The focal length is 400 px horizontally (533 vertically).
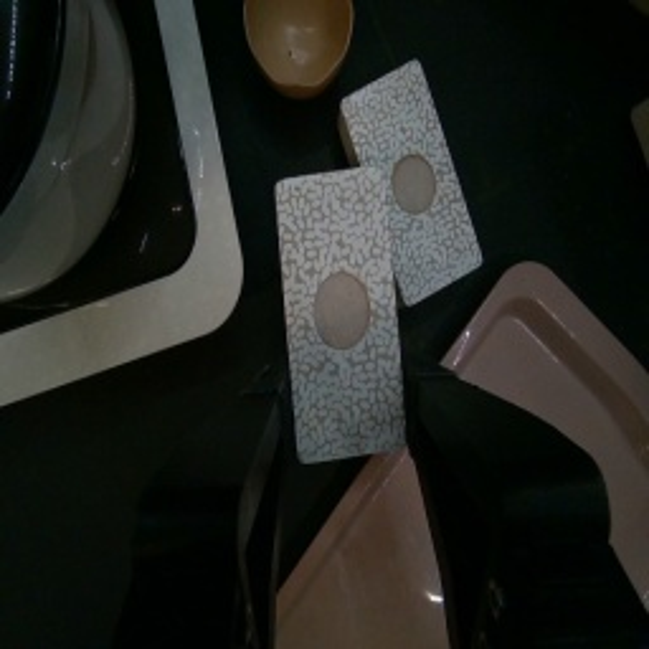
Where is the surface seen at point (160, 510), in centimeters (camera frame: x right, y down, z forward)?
(-3.0, 2.5, 7.1)

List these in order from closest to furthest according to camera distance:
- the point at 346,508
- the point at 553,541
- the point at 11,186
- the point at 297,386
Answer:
1. the point at 553,541
2. the point at 11,186
3. the point at 297,386
4. the point at 346,508

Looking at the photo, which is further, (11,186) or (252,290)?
(252,290)

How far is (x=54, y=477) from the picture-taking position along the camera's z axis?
0.619ft

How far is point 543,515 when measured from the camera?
2.77 inches

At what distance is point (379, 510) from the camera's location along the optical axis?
196 mm

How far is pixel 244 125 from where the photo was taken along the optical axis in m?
0.200

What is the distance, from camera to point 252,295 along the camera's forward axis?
197mm

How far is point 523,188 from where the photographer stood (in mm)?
207

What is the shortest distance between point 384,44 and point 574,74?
10.3 cm

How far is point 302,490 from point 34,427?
0.131 metres

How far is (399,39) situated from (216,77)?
0.313ft

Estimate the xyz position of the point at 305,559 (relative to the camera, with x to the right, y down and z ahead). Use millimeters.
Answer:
(-10, 80, 179)

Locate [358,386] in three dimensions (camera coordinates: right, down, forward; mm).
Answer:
(10, 15, 123)

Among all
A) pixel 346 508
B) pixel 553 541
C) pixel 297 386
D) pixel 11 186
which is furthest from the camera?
pixel 346 508

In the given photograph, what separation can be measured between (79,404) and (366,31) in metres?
0.201

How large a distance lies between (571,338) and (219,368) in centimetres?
17.5

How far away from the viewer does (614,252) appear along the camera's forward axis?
20.8 cm

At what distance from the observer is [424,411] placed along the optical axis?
11.0 centimetres

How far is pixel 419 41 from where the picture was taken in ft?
0.679

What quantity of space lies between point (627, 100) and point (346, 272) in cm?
19.5

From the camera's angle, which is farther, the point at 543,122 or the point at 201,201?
the point at 543,122

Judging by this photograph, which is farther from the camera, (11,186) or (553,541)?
(11,186)
